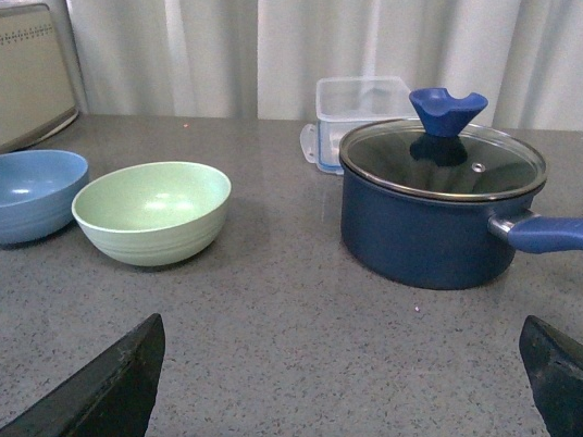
Query: Tell me the width of the green bowl in the real world. Report lengths in millimetres. Leave out the unit.
Result: 128
